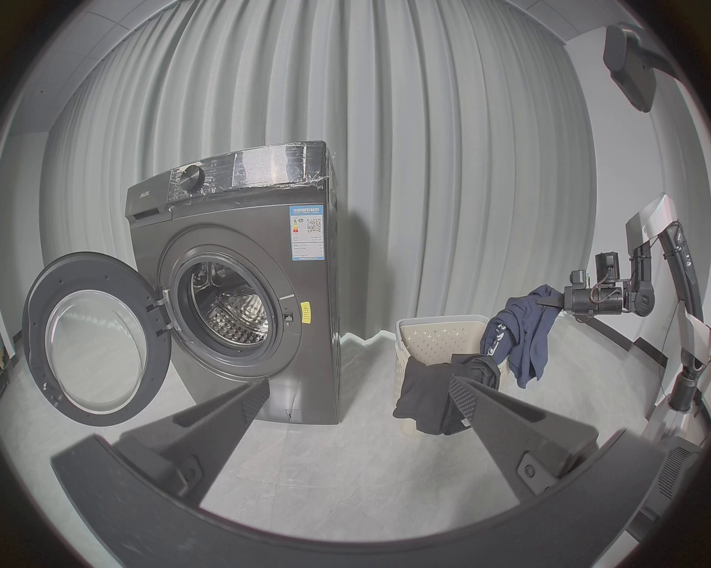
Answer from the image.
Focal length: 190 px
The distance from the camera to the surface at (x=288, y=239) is 37.4 cm.
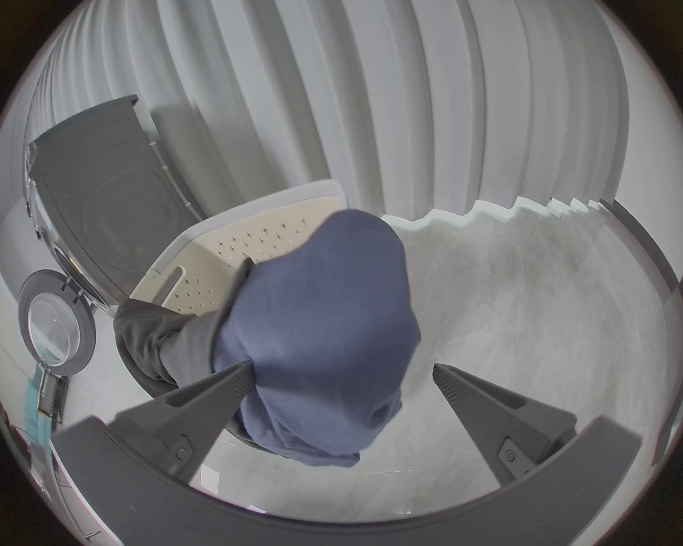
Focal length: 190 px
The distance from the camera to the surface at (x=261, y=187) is 63.7 cm.
